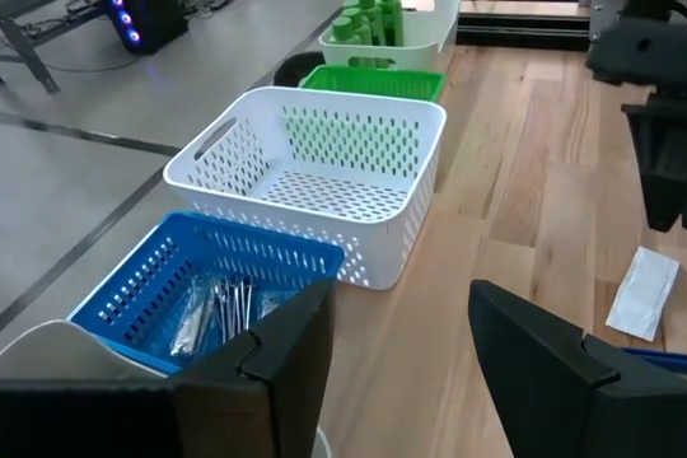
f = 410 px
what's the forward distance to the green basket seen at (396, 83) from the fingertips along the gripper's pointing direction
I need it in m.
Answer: approx. 0.389 m
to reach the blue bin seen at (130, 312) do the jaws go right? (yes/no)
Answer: no
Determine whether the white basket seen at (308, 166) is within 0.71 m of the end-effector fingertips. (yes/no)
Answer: yes
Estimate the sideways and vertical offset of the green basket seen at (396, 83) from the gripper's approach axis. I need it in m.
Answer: 0.019 m to the right, 0.055 m up
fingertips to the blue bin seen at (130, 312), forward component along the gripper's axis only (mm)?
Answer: approx. 160 mm
